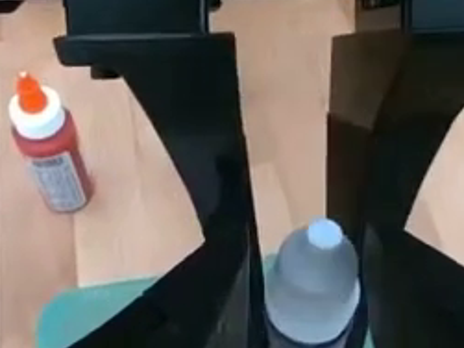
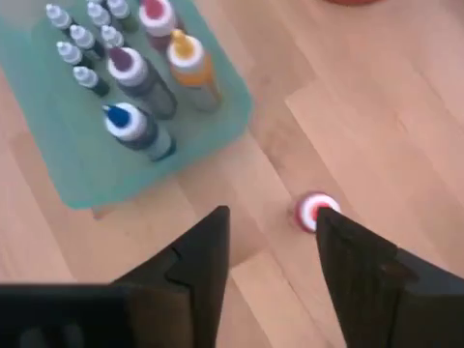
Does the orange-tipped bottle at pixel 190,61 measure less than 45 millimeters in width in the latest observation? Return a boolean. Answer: True
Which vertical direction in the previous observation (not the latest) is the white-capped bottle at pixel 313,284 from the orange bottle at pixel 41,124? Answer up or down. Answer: down
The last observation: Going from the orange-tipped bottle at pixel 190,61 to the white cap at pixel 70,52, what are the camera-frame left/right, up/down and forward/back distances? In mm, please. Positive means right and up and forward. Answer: [-134, 35, 70]
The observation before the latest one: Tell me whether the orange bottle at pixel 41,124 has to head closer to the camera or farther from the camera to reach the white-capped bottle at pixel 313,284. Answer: closer
